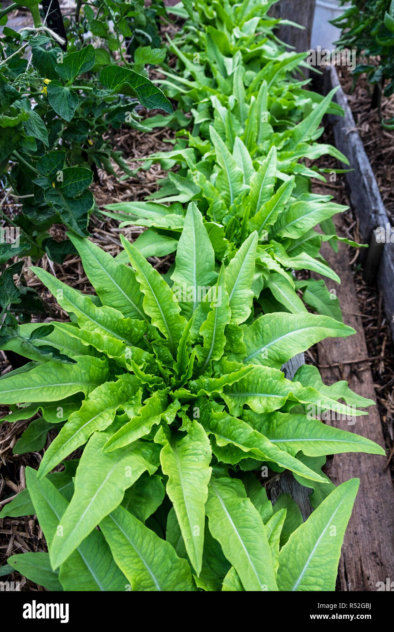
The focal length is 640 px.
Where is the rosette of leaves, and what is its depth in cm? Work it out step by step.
Pixel: (241, 215)
Edges: (165, 183), (338, 280)
Span in the image = √((338 - 165)² + (280 - 183)²) = 198 px
Actual span ≈ 30.0 cm
Distance from the camera = focal length · actual span / span in the image = 640 · 30.0 / 198 = 97.0 cm
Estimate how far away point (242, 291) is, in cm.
80.3
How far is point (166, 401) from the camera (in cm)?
77.5
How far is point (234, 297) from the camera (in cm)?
80.3
